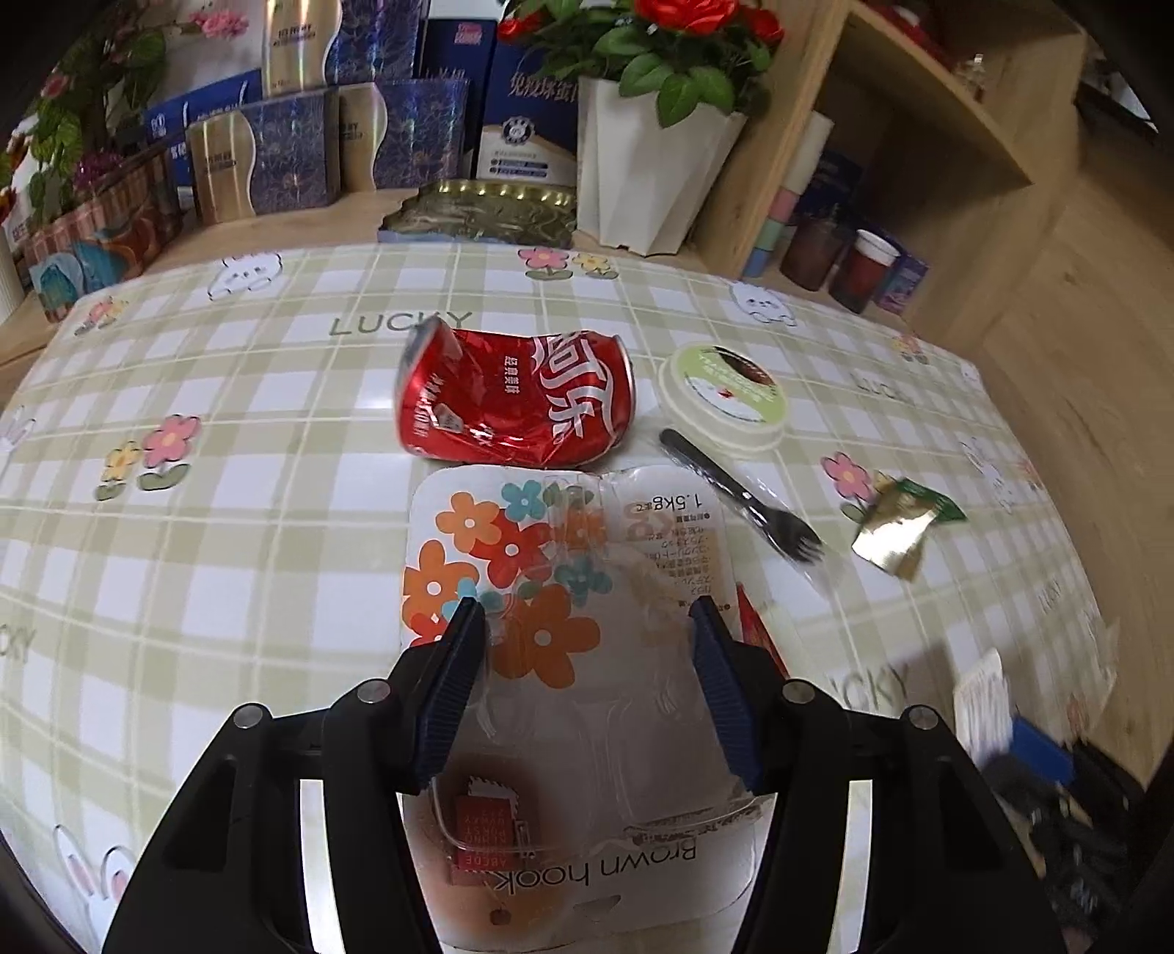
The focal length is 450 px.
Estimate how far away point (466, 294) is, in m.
0.288
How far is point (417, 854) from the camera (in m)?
0.086
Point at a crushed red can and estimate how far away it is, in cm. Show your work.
Position in the image: (478, 395)
Endpoints: (397, 384), (634, 407)
Size in pixels = √((634 - 397)² + (407 - 384)²) = 238 px
Real size ≈ 9.6 cm
Depth = focal length · real size / size in pixels = 450 · 9.6 / 238 = 18.2 cm
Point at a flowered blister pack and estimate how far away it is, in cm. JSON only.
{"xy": [588, 806], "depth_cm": 9.9}
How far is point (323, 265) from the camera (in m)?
0.285
